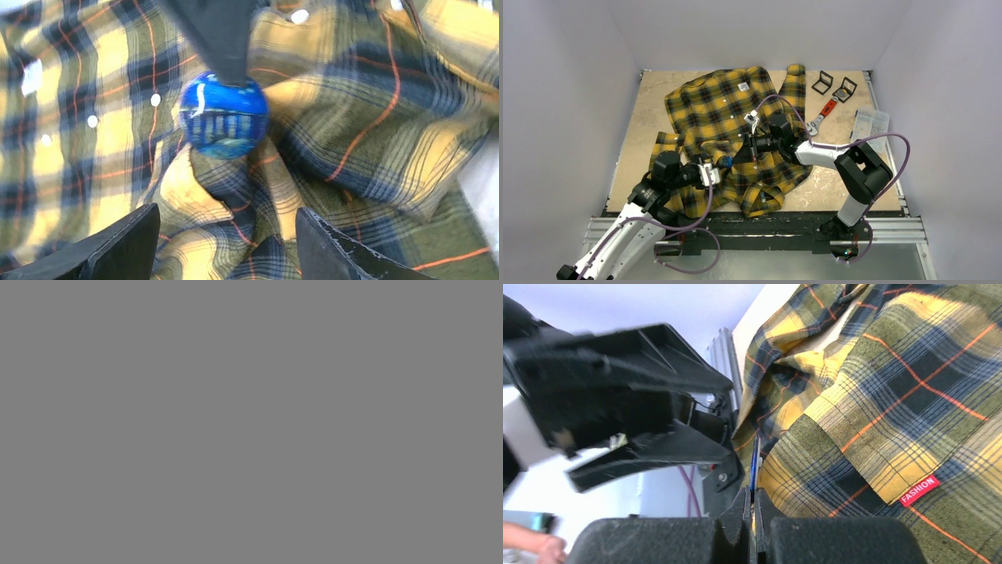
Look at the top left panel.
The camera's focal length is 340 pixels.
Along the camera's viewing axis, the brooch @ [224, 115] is 16 cm out.
